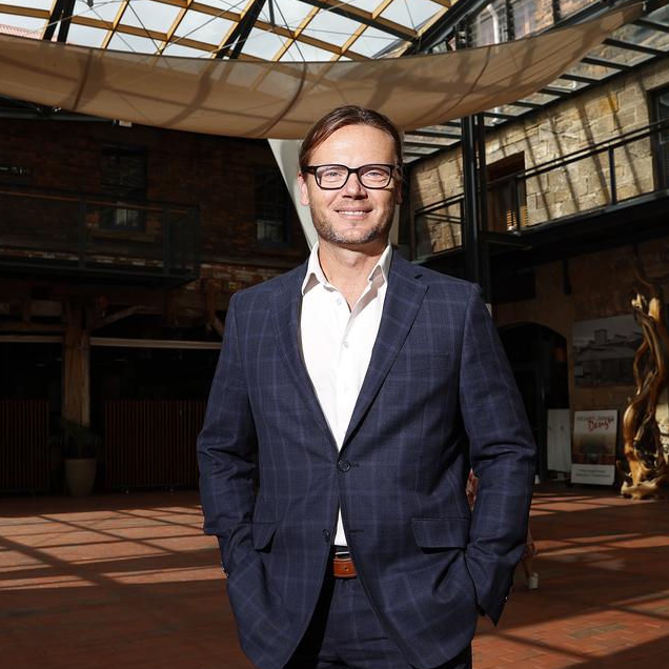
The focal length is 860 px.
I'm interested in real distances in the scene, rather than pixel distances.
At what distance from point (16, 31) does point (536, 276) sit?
9422 mm

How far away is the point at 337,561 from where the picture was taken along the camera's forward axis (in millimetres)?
1641

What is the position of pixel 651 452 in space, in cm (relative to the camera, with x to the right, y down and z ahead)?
(462, 172, 1247)

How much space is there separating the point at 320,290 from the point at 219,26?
12.6 m

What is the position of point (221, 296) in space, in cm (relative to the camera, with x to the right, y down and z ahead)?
(-205, -70, 1551)

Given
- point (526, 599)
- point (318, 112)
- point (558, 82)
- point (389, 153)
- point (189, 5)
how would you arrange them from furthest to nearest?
point (558, 82) → point (189, 5) → point (318, 112) → point (526, 599) → point (389, 153)

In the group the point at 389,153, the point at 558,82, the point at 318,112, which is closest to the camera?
the point at 389,153

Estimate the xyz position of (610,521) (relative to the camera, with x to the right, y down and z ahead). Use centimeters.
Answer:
(310, 209, 961)

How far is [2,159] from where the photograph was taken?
1484cm

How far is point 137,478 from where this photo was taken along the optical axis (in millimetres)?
15120

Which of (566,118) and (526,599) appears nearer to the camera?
(526,599)

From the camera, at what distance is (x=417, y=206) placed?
18.4 m

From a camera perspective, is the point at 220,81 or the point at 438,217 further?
the point at 438,217

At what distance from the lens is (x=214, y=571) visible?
677 cm

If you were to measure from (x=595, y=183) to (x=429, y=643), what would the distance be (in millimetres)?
13354

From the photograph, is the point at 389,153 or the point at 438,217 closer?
the point at 389,153

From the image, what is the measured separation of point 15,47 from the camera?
659 cm

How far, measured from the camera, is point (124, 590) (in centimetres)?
601

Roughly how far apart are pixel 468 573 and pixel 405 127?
24.0ft

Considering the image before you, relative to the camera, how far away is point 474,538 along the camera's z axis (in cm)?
163

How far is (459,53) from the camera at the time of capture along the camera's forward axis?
742 centimetres

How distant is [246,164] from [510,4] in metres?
6.07

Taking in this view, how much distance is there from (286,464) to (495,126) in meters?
15.6
